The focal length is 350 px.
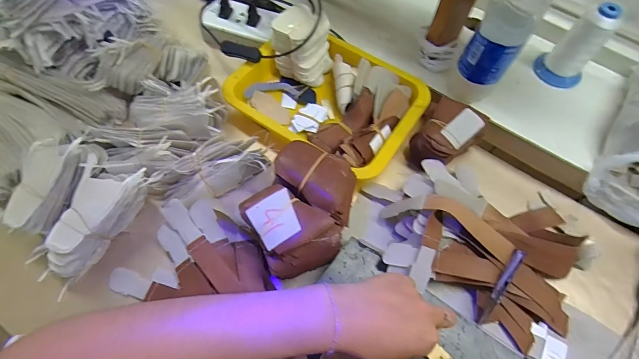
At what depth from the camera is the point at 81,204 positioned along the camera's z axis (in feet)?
1.272

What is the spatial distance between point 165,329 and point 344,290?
135 mm

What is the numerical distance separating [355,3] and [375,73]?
158 mm

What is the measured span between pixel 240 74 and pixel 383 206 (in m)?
0.275

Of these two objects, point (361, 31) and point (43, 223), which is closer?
point (43, 223)

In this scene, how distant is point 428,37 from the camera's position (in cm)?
50.3

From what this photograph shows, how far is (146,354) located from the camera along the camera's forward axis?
0.229 m

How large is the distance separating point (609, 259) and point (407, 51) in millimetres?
396

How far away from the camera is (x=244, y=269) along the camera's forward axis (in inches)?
15.69

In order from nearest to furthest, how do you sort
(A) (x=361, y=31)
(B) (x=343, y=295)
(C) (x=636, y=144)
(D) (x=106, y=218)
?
1. (B) (x=343, y=295)
2. (D) (x=106, y=218)
3. (C) (x=636, y=144)
4. (A) (x=361, y=31)

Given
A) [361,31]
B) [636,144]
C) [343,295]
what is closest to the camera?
[343,295]

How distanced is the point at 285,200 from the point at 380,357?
0.565 ft

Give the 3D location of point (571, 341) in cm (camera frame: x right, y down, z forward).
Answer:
(28.5, 18.3, 39.3)

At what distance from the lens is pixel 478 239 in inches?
15.59

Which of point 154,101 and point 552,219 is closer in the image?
point 552,219

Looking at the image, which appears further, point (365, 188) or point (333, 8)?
point (333, 8)

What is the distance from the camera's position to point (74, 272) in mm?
390

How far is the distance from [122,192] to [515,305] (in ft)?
1.515

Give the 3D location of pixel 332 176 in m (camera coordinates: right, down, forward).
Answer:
(0.014, -0.003, 0.384)

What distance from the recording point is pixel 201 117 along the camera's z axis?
474 mm

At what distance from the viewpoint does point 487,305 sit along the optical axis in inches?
15.41

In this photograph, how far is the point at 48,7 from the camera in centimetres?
44.5

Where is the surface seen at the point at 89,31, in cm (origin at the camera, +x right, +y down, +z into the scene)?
(-32.0, -20.6, 48.4)
